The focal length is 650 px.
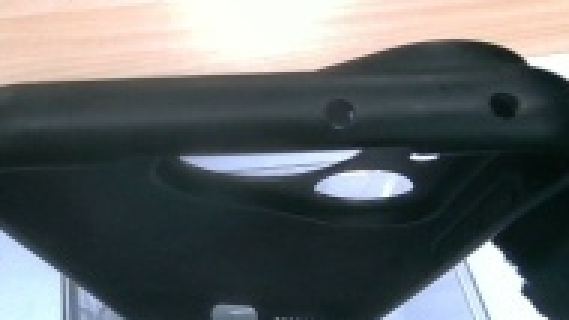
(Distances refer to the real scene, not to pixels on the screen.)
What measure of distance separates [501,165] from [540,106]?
0.036 ft

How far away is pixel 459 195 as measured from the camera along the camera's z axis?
0.092 m

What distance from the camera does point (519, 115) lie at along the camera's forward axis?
0.078 metres

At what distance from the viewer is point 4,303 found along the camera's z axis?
0.722ft

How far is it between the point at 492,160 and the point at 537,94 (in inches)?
0.43

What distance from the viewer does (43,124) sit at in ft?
0.240

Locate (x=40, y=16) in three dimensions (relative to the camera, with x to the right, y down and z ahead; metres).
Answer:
(-0.127, -0.075, 0.320)

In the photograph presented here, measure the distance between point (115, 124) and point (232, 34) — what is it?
267 mm

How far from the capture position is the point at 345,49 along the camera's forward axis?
1.111 ft

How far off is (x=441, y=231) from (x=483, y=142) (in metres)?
0.023

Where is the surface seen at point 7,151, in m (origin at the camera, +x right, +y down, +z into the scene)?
(-0.033, -0.001, 0.073)

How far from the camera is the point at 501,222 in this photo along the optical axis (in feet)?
0.303

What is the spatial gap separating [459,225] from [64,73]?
0.249m

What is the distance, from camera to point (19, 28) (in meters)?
0.314

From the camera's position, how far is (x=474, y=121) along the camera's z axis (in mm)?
77

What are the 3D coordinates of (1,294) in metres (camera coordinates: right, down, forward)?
(-0.100, 0.048, 0.221)

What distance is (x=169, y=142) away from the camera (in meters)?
0.074
